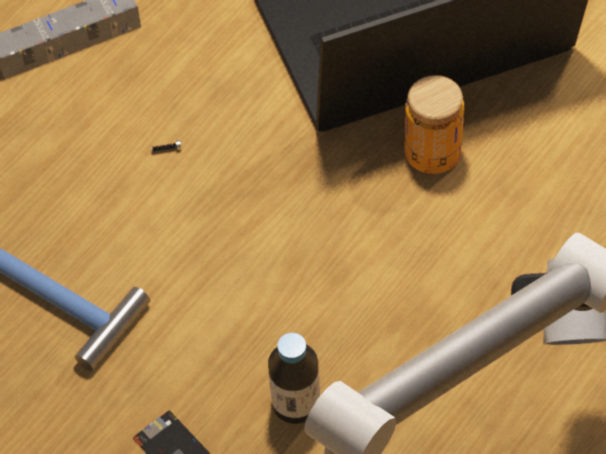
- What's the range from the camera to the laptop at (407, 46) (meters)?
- 2.32 metres from the camera.
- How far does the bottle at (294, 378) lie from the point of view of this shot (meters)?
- Close to 2.14 metres.
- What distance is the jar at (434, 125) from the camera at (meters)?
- 2.32 metres.
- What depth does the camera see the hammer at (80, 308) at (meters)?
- 2.28 metres, roughly.
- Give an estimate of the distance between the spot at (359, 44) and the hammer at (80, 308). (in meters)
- It comes to 0.45 metres.
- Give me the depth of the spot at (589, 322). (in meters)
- It's 2.04 metres away.
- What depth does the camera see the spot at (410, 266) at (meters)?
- Looks like 2.33 metres.
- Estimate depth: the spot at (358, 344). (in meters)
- Approximately 2.27 metres.
